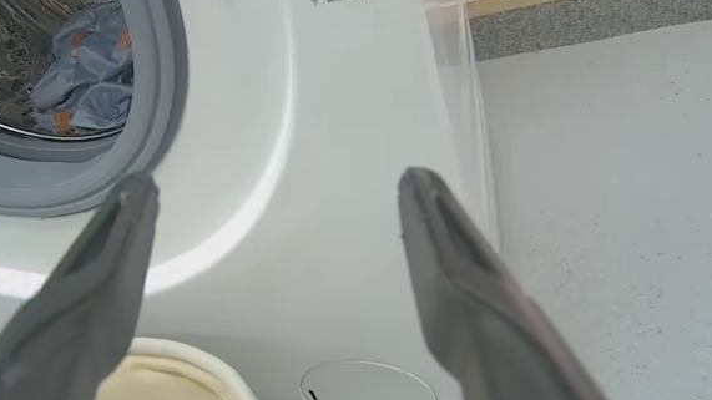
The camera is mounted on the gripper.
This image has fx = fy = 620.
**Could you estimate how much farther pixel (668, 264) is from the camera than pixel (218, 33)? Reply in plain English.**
34.5 cm more distance.

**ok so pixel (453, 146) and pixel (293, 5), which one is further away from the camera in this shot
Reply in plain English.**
pixel (453, 146)

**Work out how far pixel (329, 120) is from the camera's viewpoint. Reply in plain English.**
That's 34.6 cm.

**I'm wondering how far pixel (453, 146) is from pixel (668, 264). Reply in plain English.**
Around 42.7 cm.

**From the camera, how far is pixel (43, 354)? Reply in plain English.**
It's roughly 7.1 cm from the lens.

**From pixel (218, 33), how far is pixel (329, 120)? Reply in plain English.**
Around 8.1 cm.

